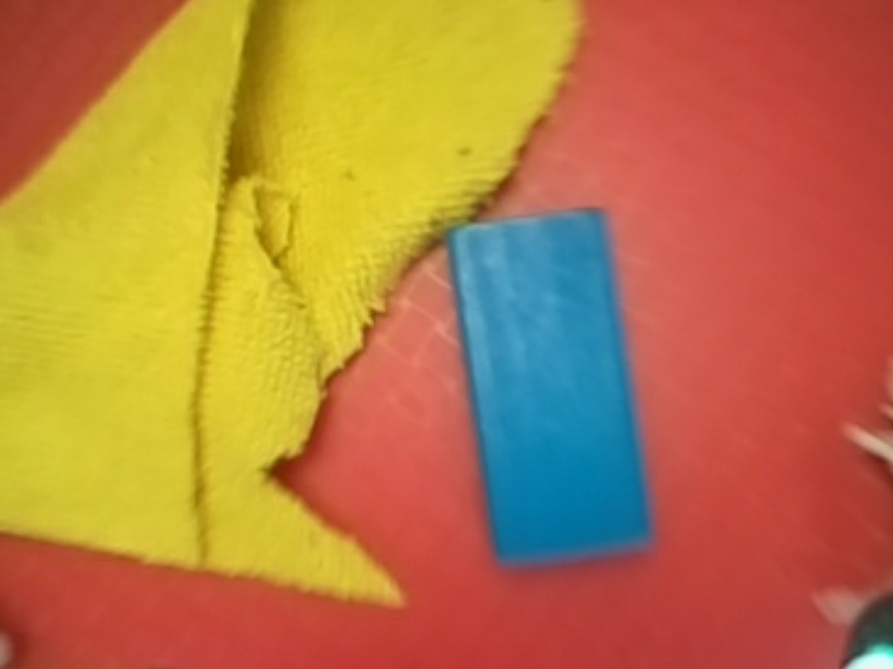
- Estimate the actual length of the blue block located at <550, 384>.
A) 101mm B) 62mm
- B)
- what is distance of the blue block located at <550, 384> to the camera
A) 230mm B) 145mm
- B)
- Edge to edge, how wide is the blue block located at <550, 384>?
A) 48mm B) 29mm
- B)
